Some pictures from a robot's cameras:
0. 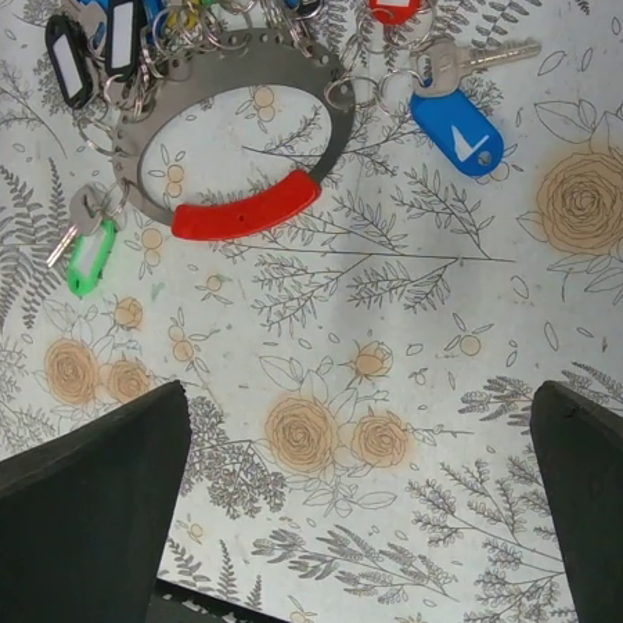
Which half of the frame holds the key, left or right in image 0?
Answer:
Right
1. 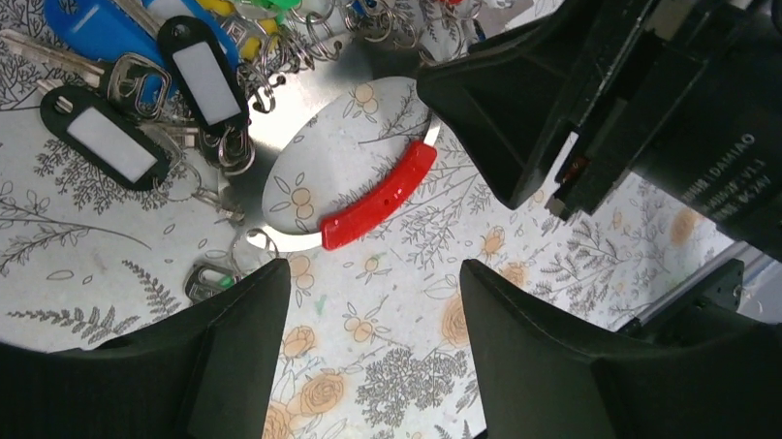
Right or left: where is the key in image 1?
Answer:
Left
